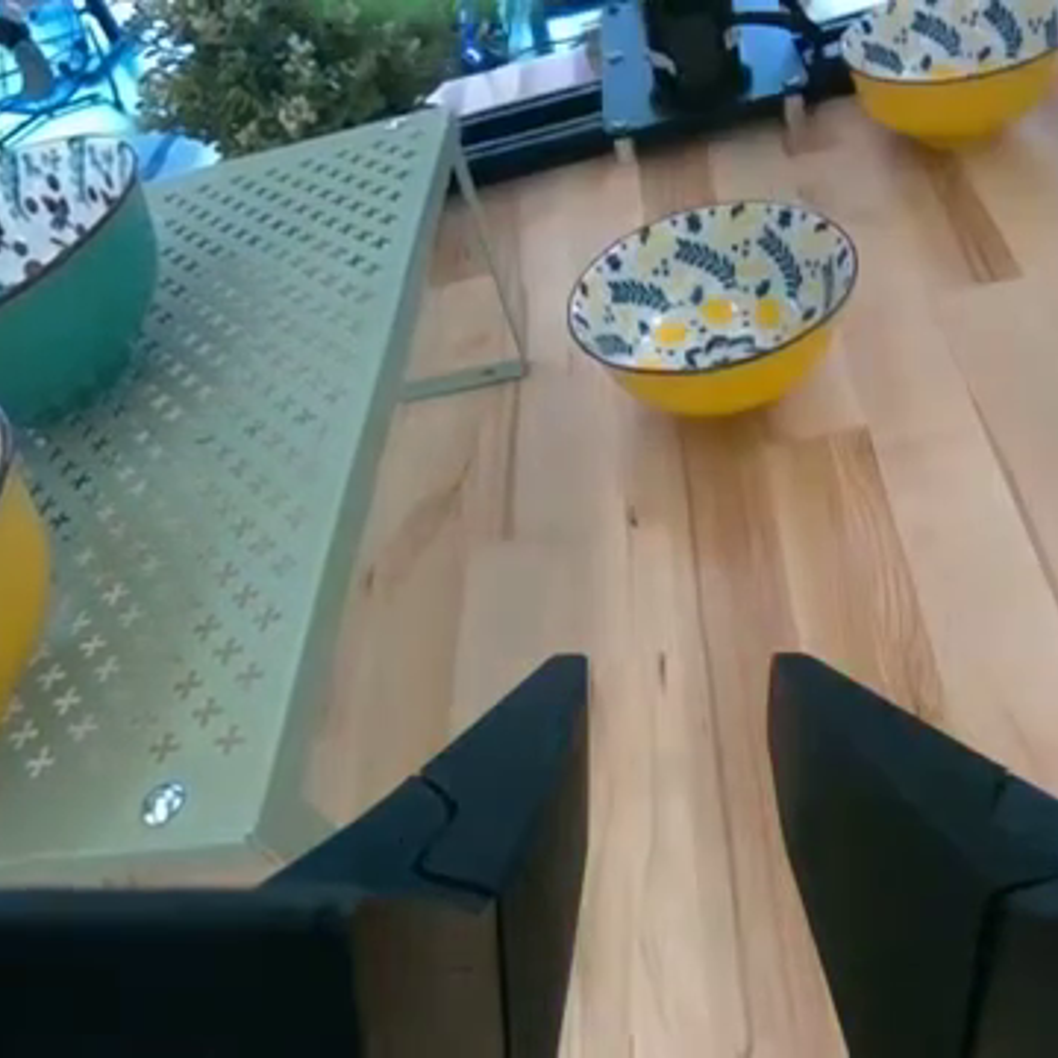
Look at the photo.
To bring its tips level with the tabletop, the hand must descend 19.2 cm.
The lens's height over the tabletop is 28.6 cm.
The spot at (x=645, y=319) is 2.4 cm above the tabletop.
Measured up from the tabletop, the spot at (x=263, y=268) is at 13.4 cm.
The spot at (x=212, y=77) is 14.1 cm above the tabletop.
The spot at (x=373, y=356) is 13.4 cm above the tabletop.
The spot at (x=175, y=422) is 13.4 cm above the tabletop.
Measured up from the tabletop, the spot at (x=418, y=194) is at 13.3 cm.
